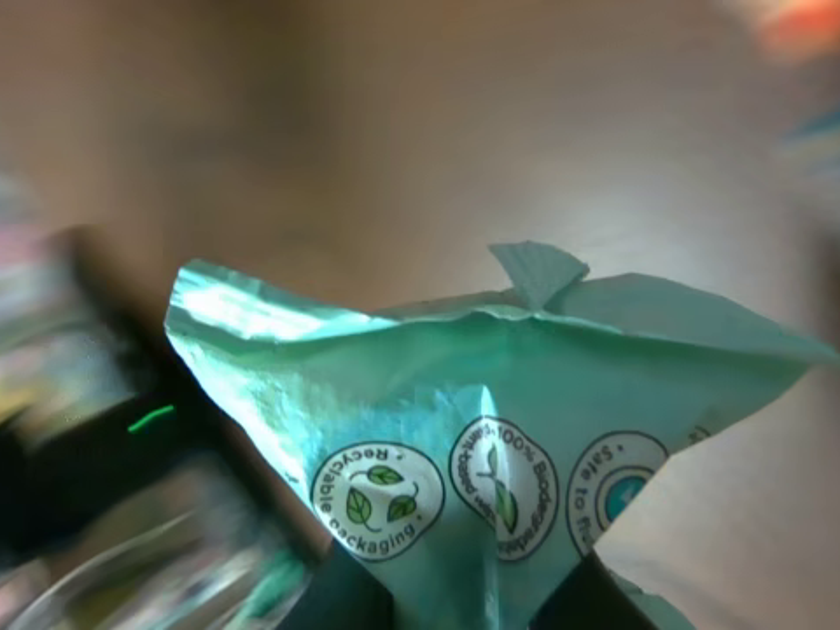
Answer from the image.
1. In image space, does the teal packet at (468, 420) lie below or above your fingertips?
Above.
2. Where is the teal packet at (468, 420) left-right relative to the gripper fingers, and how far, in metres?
0.004 m to the right.
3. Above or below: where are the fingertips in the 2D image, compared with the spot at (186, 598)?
Above.
